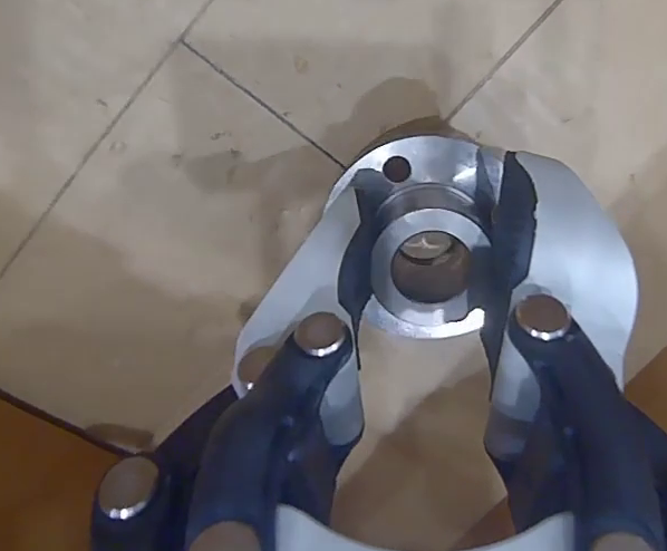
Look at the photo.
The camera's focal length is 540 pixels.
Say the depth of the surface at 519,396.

83 millimeters

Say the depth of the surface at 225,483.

73 millimeters

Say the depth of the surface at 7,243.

147 millimeters

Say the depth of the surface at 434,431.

181 millimeters

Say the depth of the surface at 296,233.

148 millimeters

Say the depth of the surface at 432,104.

132 millimeters

